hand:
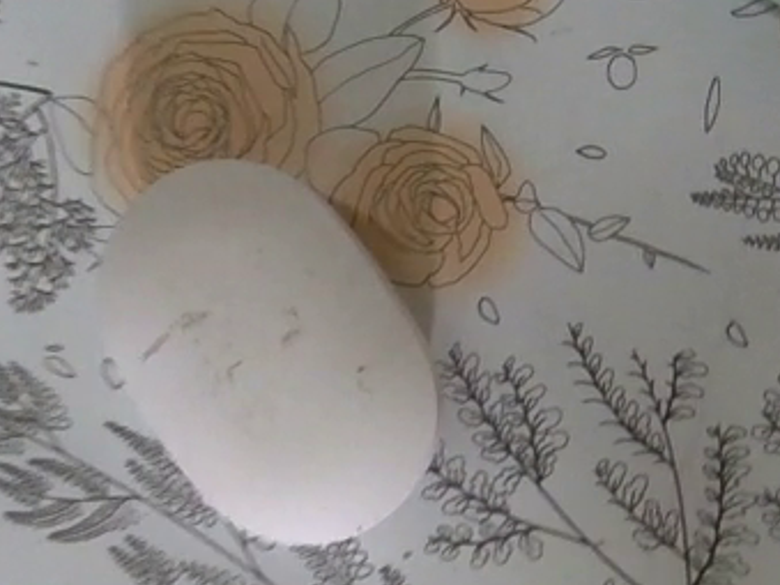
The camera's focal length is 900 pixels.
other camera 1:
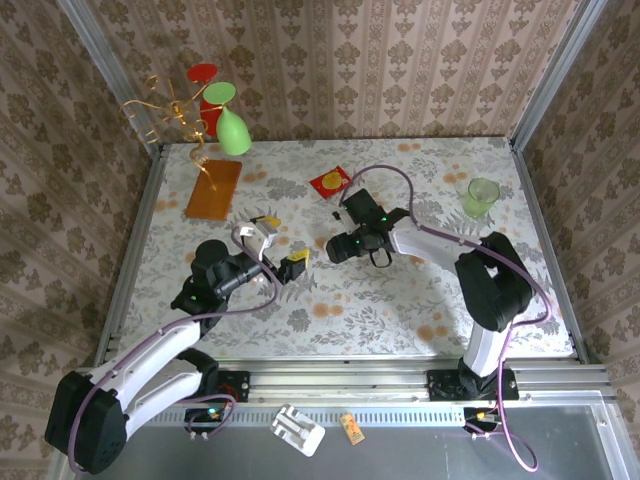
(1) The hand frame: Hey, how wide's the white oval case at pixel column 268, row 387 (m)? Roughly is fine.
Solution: Approx. 0.04 meters.
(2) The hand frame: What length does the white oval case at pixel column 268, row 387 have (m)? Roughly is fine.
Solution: Approx. 0.06 meters.
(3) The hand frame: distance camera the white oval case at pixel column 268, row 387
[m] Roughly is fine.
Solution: Approx. 0.13 meters.
